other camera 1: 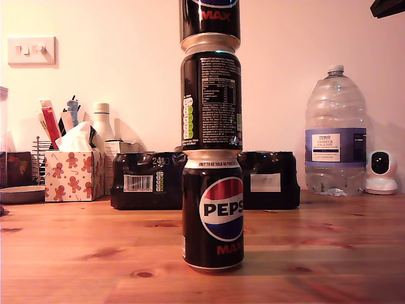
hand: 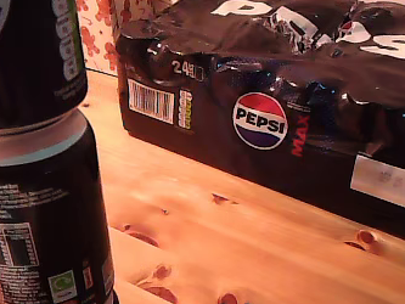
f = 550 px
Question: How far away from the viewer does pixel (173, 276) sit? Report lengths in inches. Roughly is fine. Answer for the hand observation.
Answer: It's 18 inches away.

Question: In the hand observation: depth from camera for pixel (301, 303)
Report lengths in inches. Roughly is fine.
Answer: Approximately 17 inches.

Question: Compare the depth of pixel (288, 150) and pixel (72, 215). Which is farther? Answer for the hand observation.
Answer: I'd go with pixel (288, 150).

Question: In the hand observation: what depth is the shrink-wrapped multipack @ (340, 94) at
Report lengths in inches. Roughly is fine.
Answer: About 19 inches.

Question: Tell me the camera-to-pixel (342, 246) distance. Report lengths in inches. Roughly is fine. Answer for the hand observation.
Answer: I'd say 19 inches.

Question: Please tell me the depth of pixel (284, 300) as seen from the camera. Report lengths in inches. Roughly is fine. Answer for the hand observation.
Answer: 17 inches, roughly.

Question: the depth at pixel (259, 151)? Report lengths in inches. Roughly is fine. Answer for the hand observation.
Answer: Depth: 21 inches.

